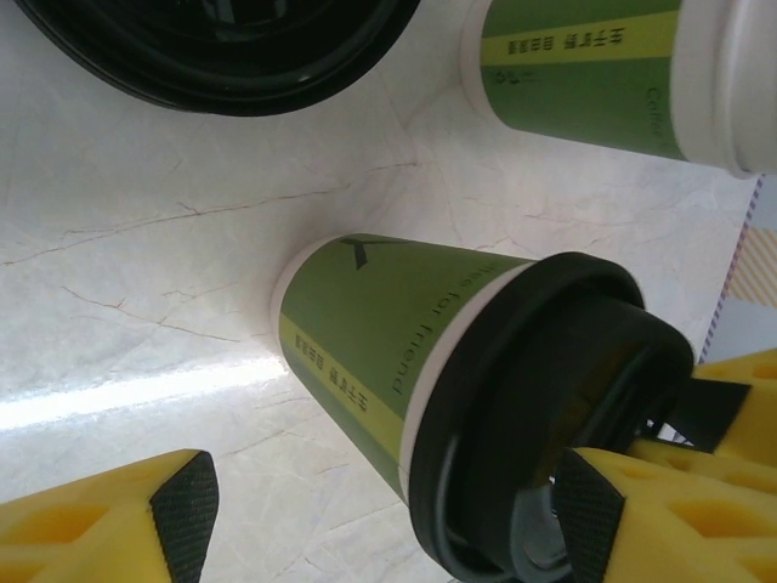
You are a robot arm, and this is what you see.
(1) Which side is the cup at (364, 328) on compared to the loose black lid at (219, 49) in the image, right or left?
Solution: right
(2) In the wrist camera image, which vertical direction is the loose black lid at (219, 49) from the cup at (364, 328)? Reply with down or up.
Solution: up
